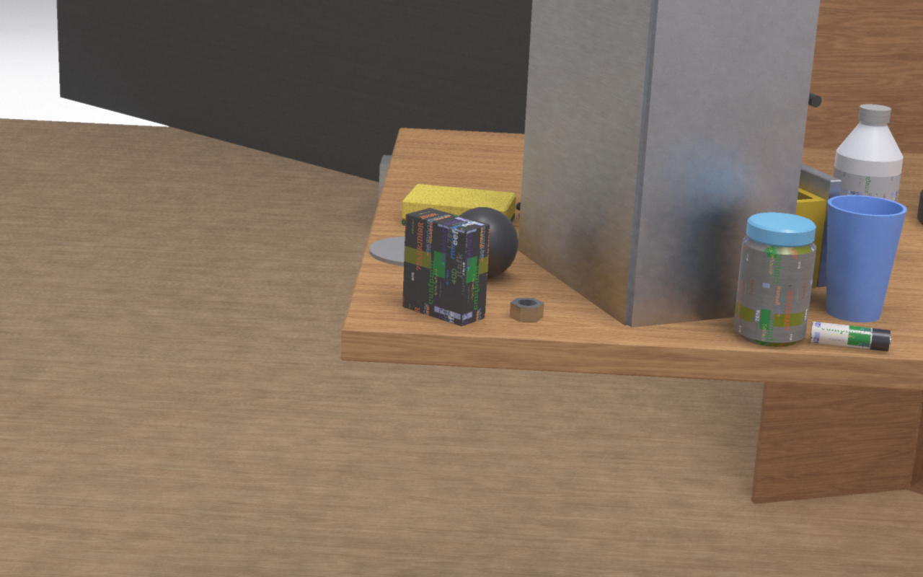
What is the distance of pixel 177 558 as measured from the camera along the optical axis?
289.9cm

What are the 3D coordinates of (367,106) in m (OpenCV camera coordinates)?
(-0.317, -0.613, 5.439)

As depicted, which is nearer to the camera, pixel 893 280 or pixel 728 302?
pixel 728 302

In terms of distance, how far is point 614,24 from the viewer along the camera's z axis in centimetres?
137.0

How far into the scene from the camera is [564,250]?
4.905 ft

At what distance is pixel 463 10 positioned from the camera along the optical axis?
5.082 m

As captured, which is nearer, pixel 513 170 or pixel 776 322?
pixel 776 322

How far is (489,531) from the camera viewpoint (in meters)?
3.054

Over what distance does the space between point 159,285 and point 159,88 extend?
6.424ft

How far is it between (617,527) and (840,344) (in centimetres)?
177.9

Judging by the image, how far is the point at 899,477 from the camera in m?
3.300

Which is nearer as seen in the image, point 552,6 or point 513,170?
point 552,6

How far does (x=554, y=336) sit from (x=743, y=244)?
0.579 feet

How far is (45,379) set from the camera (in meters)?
3.678

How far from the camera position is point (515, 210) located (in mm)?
1701

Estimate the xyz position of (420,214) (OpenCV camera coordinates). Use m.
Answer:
(-0.036, -0.064, 1.389)

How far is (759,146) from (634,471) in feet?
6.643
